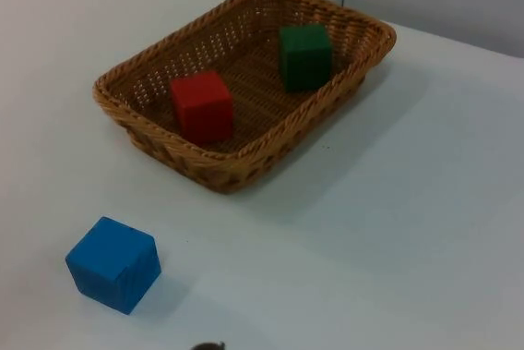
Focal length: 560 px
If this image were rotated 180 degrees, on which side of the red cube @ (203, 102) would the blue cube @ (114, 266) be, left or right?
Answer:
Right.
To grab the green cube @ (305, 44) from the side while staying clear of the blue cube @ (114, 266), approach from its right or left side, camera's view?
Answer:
Right.
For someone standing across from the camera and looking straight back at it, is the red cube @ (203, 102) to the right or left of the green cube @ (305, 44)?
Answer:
Right.
